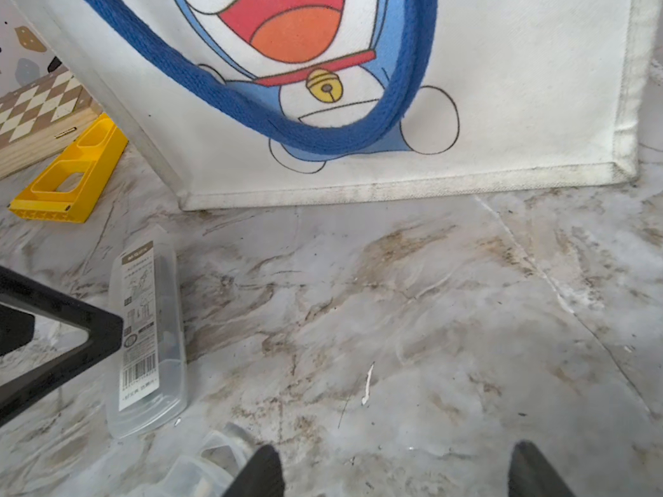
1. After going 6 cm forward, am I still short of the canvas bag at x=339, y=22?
Yes.
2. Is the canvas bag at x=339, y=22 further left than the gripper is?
Yes.
